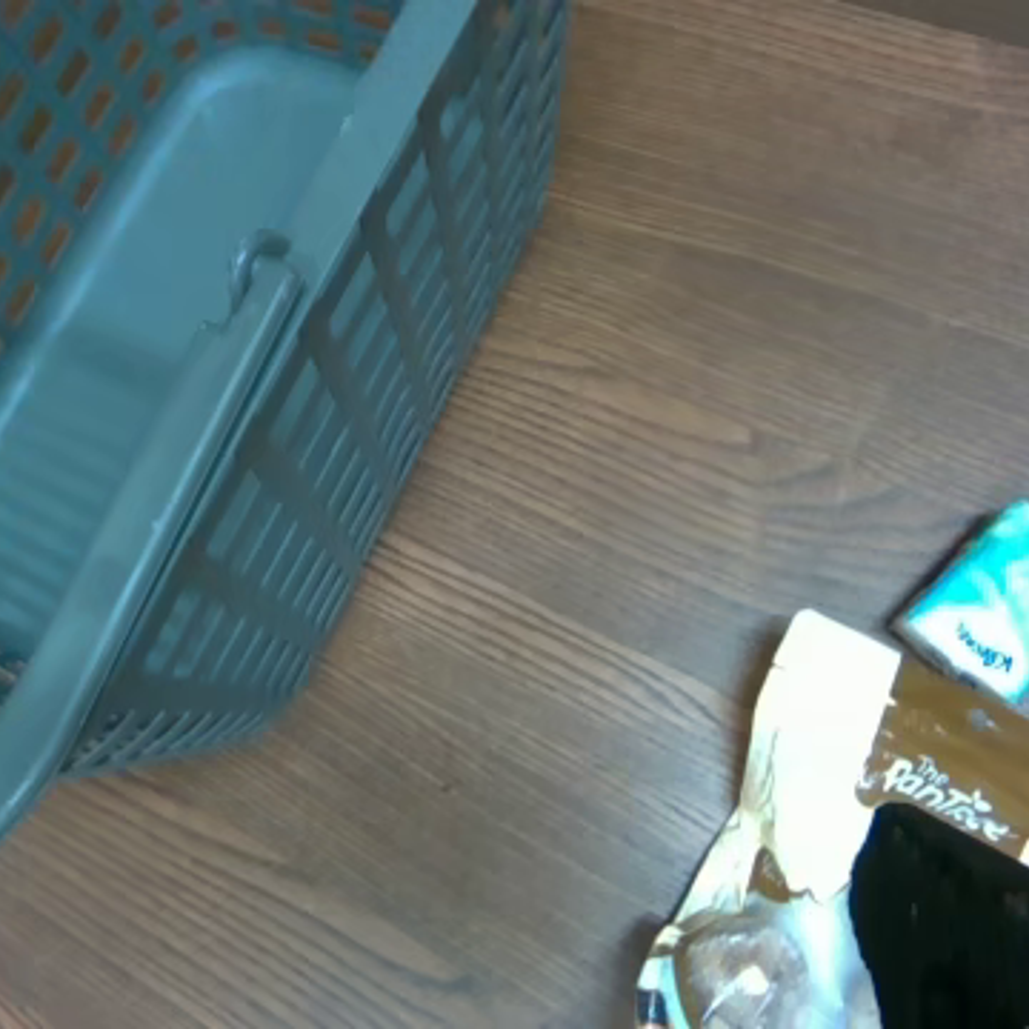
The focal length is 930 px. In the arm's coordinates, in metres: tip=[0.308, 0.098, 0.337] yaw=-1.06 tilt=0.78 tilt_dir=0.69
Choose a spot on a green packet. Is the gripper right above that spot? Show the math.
Green packet: pixel (1024, 587)
Going straight down, the gripper lands at: (522, 820)
Error right in the picture ≈ 0.209 m
Error up in the picture ≈ 0.094 m
Picture right, in the arm's axes = (cos(yaw), sin(yaw)) = (cos(-1.06), sin(-1.06)) = (0.489, -0.872)
Picture up, in the arm's axes = (-sin(yaw), cos(yaw)) = (0.872, 0.489)
Move = error right × picture right + error up × picture up = 0.209 × (0.489, -0.872) + 0.094 × (0.872, 0.489) = (0.184, -0.136) m
Target = tip + move = (0.308, 0.098) + (0.184, -0.136) = (0.492, -0.038) m
Length of the move = √(0.184² + (-0.136)²) = 0.229 m
Lined up (within 0.02 m)? 0.229 ≥ 0.02, so no
